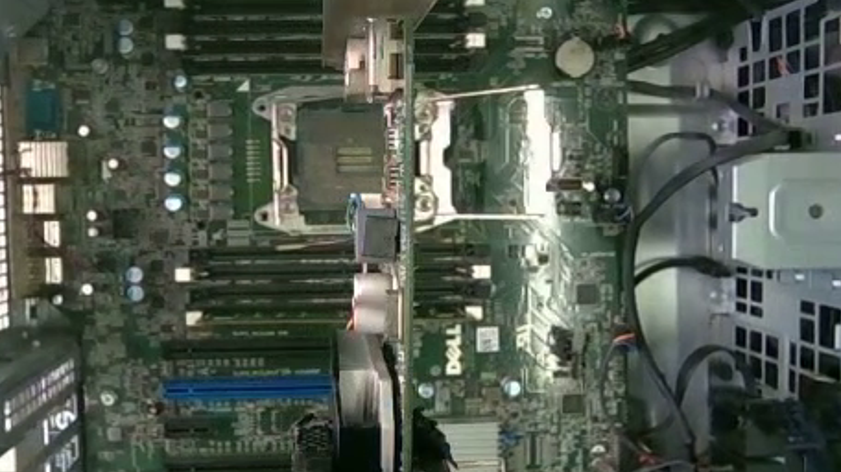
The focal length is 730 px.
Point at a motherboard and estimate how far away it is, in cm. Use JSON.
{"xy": [198, 152], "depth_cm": 36.9}
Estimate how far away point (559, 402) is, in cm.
38.1
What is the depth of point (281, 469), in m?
0.38
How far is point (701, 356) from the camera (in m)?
0.36
